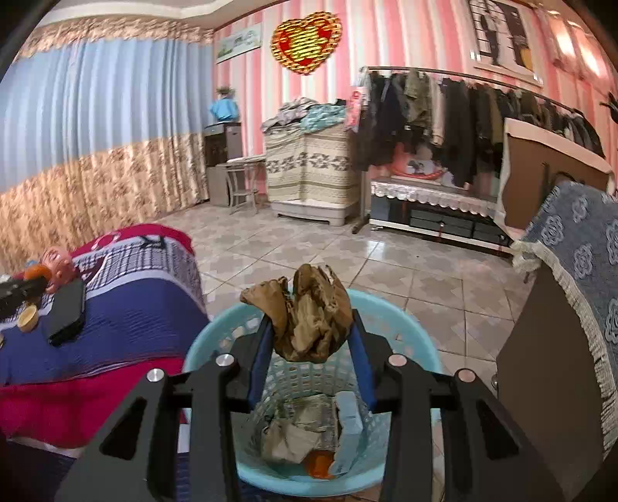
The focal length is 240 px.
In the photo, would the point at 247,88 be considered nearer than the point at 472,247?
No

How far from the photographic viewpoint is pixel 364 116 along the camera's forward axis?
1.443 m

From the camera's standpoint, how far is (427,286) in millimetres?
1153

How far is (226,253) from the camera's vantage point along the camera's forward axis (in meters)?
1.553

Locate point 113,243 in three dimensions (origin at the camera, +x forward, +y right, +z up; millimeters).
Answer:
(402, -442, 23)

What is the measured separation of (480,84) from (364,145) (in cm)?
105.7

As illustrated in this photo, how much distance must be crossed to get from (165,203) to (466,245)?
308.5 centimetres

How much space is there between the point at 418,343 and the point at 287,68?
271.3 cm

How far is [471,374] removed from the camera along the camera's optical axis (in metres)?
0.058

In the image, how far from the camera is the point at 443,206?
5.036 feet

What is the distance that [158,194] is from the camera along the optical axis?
2.300m

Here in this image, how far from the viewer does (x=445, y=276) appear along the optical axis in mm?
1229

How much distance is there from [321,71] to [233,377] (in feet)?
8.363

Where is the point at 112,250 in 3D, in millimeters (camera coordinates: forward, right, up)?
(382, -425, 6)

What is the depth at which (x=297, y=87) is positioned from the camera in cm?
201.9

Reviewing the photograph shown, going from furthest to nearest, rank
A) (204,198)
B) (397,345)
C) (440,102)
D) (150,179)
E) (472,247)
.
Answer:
(204,198), (150,179), (472,247), (440,102), (397,345)

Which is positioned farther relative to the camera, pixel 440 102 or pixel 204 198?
pixel 204 198
